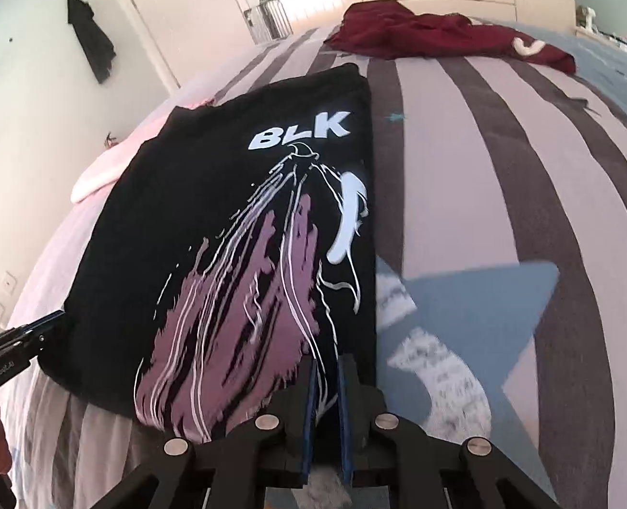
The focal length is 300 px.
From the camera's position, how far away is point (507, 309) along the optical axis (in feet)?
0.340

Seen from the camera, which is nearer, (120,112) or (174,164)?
(174,164)

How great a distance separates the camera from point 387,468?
5.8 cm

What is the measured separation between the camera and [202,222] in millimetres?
187

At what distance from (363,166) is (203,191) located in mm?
117

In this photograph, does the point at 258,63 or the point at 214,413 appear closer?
the point at 214,413

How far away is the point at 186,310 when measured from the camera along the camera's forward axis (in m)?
0.145

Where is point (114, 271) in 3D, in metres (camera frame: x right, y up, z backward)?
(-0.152, -0.008, -0.191)

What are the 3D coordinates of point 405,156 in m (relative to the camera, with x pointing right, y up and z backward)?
(0.061, 0.067, -0.188)

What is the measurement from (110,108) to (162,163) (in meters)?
2.014

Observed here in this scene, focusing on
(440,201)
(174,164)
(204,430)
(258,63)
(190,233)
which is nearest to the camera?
(204,430)

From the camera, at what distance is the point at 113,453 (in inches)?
4.43

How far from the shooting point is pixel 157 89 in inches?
75.28

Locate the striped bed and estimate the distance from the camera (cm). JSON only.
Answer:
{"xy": [494, 194], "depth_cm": 14.5}

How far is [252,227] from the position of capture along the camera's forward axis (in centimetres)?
16.9

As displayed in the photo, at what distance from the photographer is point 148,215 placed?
218 mm

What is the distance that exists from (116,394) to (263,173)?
0.560ft

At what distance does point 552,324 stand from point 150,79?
2.654 metres
